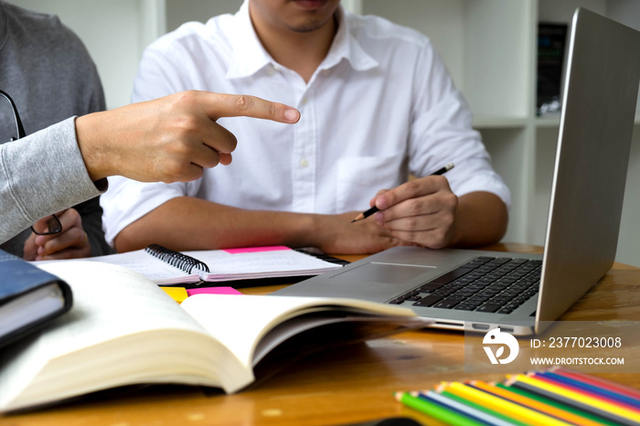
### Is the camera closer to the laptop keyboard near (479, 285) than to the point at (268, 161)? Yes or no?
yes

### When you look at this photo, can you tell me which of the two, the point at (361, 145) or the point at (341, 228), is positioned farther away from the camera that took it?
the point at (361, 145)

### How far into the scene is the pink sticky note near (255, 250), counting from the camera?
around 109.6cm

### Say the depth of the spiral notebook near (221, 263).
around 98.8cm

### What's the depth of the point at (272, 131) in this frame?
around 133.5cm

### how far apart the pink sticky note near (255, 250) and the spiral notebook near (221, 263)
around 11.2cm

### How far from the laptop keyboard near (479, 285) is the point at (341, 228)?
around 30.9cm

